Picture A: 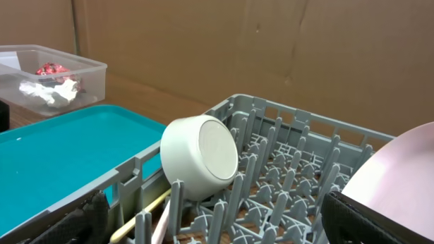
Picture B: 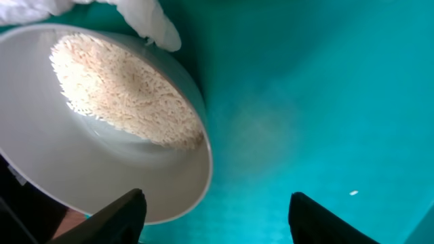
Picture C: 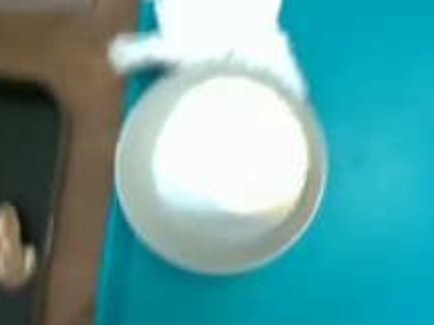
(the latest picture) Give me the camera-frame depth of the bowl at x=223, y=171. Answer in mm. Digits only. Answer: 405
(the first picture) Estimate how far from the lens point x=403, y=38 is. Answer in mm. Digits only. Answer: 456
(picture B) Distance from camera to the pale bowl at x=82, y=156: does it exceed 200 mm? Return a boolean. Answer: false
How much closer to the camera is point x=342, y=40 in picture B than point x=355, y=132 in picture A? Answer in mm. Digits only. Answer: 332
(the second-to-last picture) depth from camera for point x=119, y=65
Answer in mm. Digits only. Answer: 113
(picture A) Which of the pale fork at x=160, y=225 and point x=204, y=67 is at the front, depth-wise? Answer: pale fork at x=160, y=225
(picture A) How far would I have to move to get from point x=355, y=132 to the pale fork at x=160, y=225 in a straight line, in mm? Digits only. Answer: 395
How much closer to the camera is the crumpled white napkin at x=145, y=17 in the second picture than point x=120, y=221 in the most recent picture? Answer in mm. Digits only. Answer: 321
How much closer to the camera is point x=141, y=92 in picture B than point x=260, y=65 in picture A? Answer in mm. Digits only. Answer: 480
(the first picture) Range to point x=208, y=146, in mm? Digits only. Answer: 286
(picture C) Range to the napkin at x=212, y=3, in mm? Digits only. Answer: 395
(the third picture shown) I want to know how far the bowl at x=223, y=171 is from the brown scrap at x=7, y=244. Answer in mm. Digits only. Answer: 135
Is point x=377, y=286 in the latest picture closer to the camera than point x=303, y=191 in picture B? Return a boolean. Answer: false
